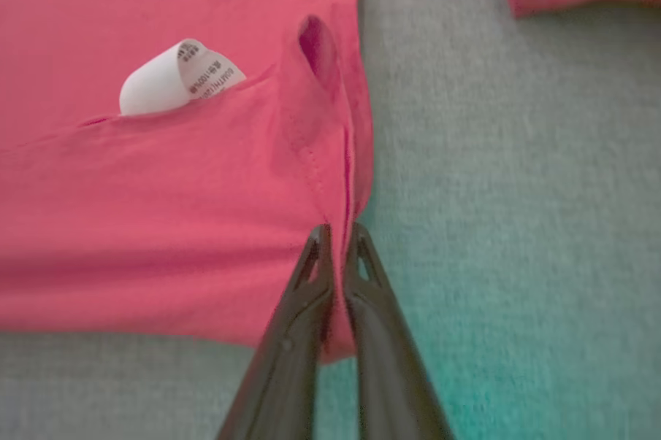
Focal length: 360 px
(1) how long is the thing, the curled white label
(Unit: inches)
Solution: 1.6
